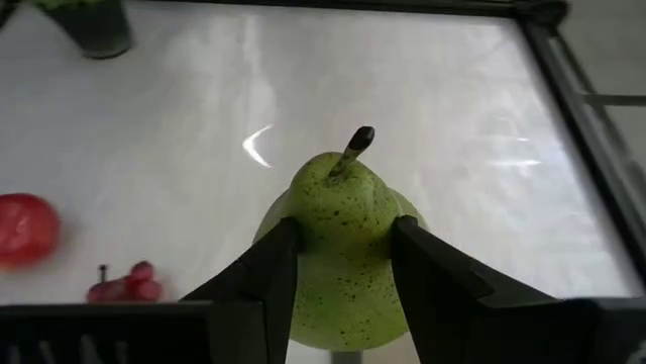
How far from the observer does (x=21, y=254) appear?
0.252m

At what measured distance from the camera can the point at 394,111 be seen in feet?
1.305

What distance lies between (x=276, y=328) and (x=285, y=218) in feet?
0.127

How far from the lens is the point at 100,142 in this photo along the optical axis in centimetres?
35.2

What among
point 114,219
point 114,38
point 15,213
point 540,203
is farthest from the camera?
point 114,38

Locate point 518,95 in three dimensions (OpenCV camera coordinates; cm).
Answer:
(25.8, -11.1, 42.4)

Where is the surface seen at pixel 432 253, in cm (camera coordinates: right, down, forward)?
(2.7, 1.7, 7.9)

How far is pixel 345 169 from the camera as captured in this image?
0.098 meters

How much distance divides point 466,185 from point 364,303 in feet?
0.928

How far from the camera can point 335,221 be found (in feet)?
0.318

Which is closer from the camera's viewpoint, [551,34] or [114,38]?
[114,38]

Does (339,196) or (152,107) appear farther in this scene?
(152,107)

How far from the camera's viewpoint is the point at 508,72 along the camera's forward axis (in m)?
0.445

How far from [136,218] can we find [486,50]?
1.619ft

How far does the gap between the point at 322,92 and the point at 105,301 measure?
305mm

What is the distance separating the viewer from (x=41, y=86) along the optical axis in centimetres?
38.6

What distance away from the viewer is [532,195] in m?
0.350
